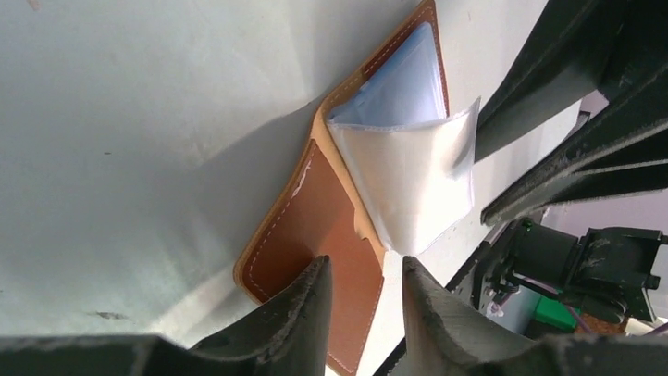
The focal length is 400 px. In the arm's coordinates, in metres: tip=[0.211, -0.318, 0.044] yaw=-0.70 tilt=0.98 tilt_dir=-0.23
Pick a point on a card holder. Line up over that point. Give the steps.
Card holder: at (317, 223)
Spot straight below the gripper: (308, 238)
Error right in the image ≈ 0.007 m
Error up in the image ≈ 0.004 m
Image right, in the arm's axes = (cos(yaw), sin(yaw)) = (cos(-0.70), sin(-0.70)) = (0.765, -0.644)
Image up, in the arm's axes = (-sin(yaw), cos(yaw)) = (0.644, 0.765)
Move = error right × image right + error up × image up = 0.007 × (0.765, -0.644) + 0.004 × (0.644, 0.765) = (0.008, -0.001) m
Target = tip + move = (0.211, -0.318) + (0.008, -0.001) = (0.219, -0.319) m
Distance to move = √(0.008² + (-0.001)²) = 0.008 m
Lined up already (within 0.02 m)? 0.008 < 0.02, so yes
